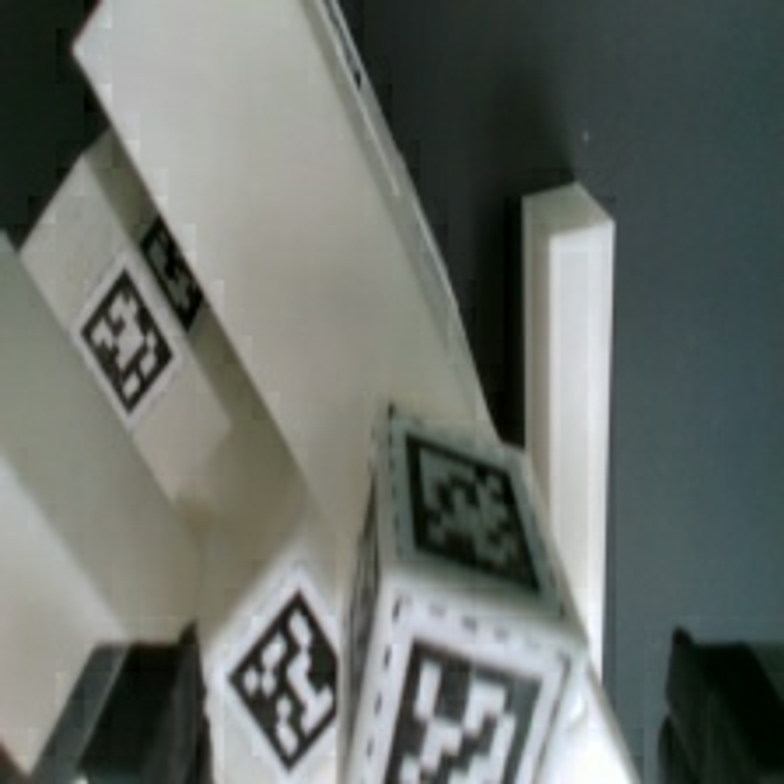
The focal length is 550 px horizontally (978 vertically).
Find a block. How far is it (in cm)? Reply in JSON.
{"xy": [568, 239], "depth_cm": 17.3}
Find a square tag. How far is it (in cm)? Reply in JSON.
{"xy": [285, 680], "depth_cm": 11.7}
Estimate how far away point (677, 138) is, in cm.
20.0
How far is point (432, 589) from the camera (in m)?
0.07
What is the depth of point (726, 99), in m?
0.20
